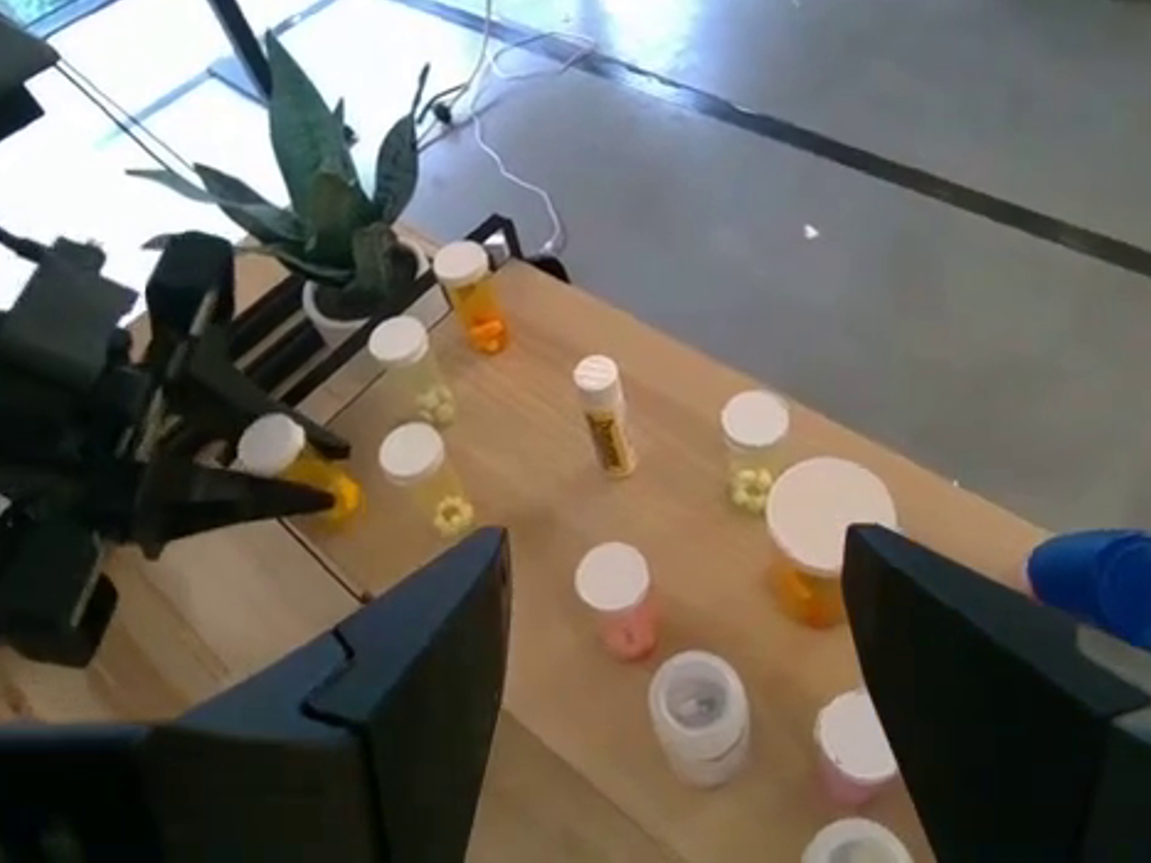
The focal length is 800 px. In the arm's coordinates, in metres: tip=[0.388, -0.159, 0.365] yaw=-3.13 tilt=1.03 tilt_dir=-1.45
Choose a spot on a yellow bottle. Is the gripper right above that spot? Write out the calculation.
Yellow bottle: pixel (279, 454)
Spot straight below the gripper: (752, 852)
Offset right in the picture ≈ -0.188 m
Offset up in the picture ≈ 0.149 m
Picture right, in the arm's axes = (cos(yaw), sin(yaw)) = (cos(-3.13), sin(-3.13)) = (-1.000, -0.012)
Picture up, in the arm's axes = (-sin(yaw), cos(yaw)) = (0.012, -1.000)
Move = offset right * picture right + offset up * picture up = -0.188 * (-1.000, -0.012) + 0.149 * (0.012, -1.000) = (0.190, -0.147) m
Goal = tip + move = (0.388, -0.159) + (0.190, -0.147) = (0.578, -0.306) m
Length of the move = sqrt(0.190^2 + (-0.147)^2) = 0.240 m
Lined up (within 0.02 m)? 0.240 >= 0.02, so no
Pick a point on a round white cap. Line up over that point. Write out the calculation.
Round white cap: pixel (612, 568)
Spot straight below the gripper: (752, 852)
Offset right in the picture ≈ -0.039 m
Offset up in the picture ≈ 0.082 m
Picture right, in the arm's axes = (cos(yaw), sin(yaw)) = (cos(-3.13), sin(-3.13)) = (-1.000, -0.012)
Picture up, in the arm's axes = (-sin(yaw), cos(yaw)) = (0.012, -1.000)
Move = offset right * picture right + offset up * picture up = -0.039 * (-1.000, -0.012) + 0.082 * (0.012, -1.000) = (0.040, -0.082) m
Goal = tip + move = (0.388, -0.159) + (0.040, -0.082) = (0.428, -0.241) m
Length of the move = sqrt(0.040^2 + (-0.082)^2) = 0.091 m
Lined up before moving (within 0.02 m)? 0.091 >= 0.02, so no
